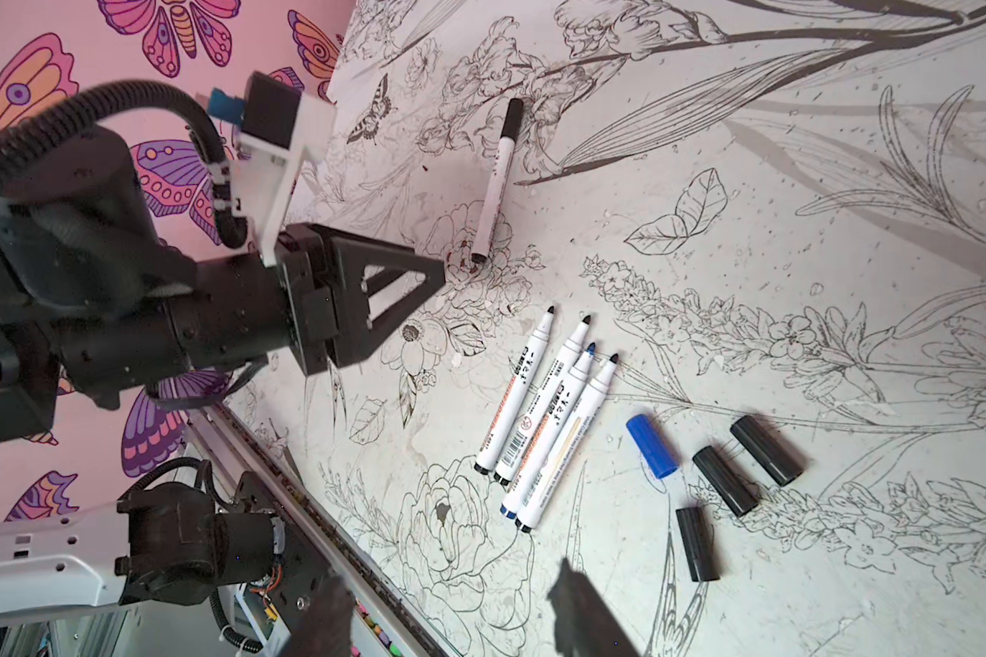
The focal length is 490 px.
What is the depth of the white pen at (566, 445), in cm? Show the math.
Real span ≈ 12.4 cm
Opposite edges: (522, 529), (615, 354)
Apparent span = √((615 − 522)² + (529 − 354)²) = 198 px
Distance from the camera = focal length × real span / apparent span = 490 × 12.4 / 198 = 30.7 cm
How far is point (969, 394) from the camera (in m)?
0.209
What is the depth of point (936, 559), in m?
0.205
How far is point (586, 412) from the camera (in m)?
0.310
